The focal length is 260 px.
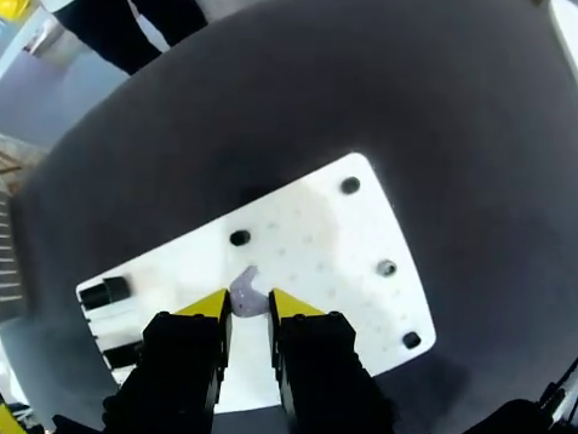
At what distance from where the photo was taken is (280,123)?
0.588 feet

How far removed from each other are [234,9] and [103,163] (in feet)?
4.061

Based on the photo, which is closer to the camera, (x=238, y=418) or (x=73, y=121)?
(x=238, y=418)

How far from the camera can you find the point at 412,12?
0.539 ft

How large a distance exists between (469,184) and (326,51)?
0.153 meters

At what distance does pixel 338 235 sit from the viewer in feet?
0.536

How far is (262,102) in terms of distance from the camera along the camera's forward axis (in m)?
0.182

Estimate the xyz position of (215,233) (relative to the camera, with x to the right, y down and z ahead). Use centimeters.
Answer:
(-5.2, 1.2, 17.6)

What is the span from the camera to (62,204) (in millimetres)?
209

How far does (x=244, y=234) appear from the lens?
17.1 centimetres

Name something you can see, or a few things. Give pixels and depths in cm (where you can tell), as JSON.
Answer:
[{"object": "board", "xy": [308, 250], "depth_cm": 16.6}, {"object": "small pale earbud", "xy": [244, 291]}]

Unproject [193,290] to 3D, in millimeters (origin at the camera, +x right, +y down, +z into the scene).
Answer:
(-70, 56, 176)

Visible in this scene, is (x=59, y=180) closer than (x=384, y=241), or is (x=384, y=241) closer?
(x=384, y=241)

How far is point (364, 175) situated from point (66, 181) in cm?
30.8

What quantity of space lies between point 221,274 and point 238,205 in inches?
2.00

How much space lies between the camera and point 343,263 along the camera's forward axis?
0.162 metres

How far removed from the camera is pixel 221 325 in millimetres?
93
